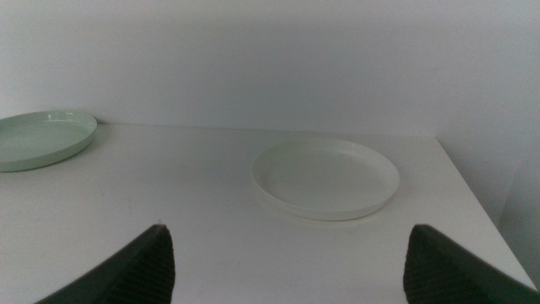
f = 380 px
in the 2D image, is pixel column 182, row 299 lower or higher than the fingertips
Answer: In the 2D image, pixel column 182, row 299 appears lower than the fingertips.
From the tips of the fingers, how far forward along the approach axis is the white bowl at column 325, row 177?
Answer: For the fingertips to be even with the white bowl at column 325, row 177, the arm must advance 36.1 cm.
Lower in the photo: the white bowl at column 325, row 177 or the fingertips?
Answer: In the photo, the fingertips appear lower than the white bowl at column 325, row 177.
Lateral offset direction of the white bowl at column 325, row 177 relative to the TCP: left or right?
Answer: To center on the white bowl at column 325, row 177, the arm must translate right.
